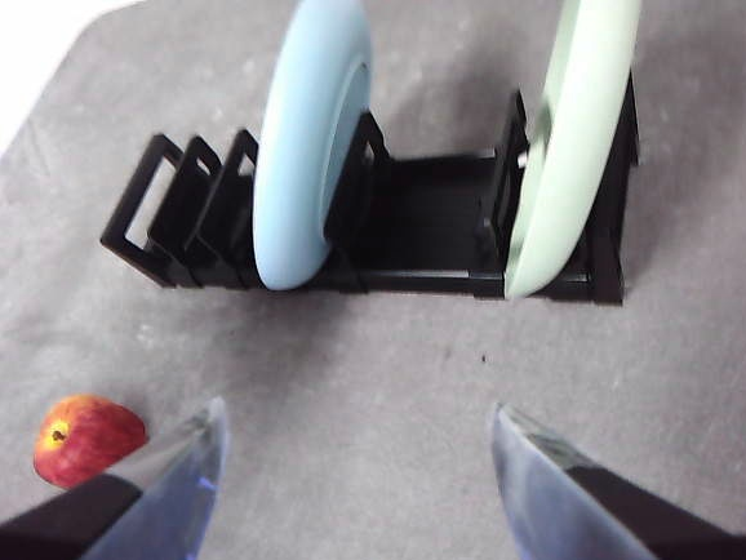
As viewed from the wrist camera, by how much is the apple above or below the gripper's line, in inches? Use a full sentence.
To bring the jaws onto the apple vertically in the wrist view, the gripper should travel 6.3 inches down.
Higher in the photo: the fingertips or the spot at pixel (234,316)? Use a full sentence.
The spot at pixel (234,316) is higher in the photo.
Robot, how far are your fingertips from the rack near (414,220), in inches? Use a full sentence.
Measured from the fingertips, the rack is 12.9 inches away.
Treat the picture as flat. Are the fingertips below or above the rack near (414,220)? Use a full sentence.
In the picture, the fingertips are below the rack near (414,220).
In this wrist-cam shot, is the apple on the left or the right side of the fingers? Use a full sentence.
Relative to my fingers, the apple is on my left.
